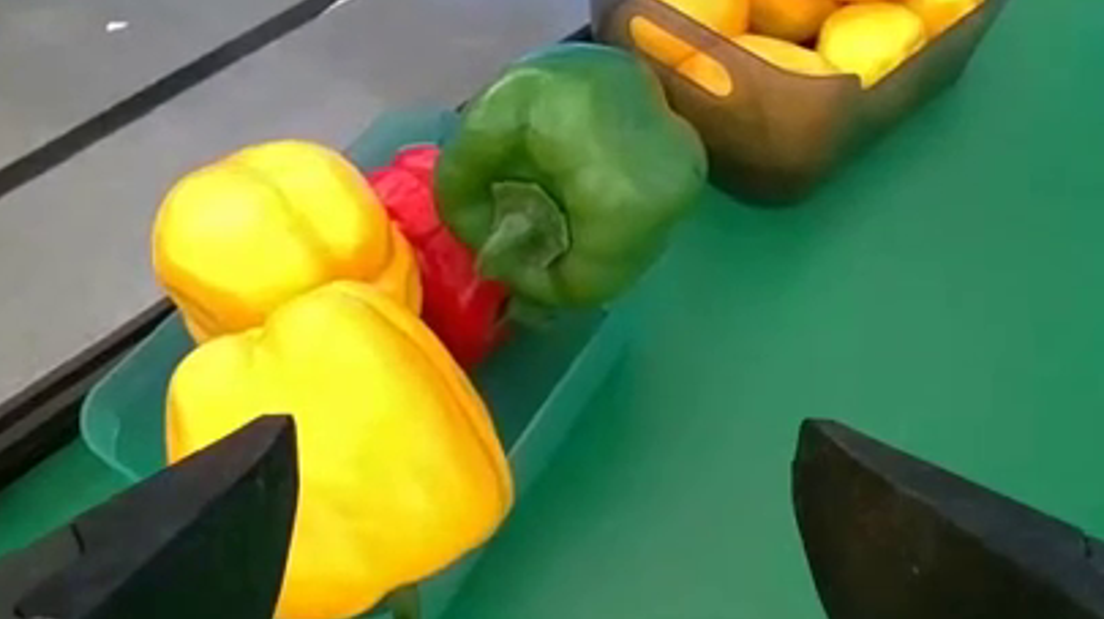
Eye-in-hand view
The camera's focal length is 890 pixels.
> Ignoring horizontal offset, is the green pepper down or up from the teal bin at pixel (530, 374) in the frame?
up
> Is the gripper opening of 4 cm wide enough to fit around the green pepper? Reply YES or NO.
NO
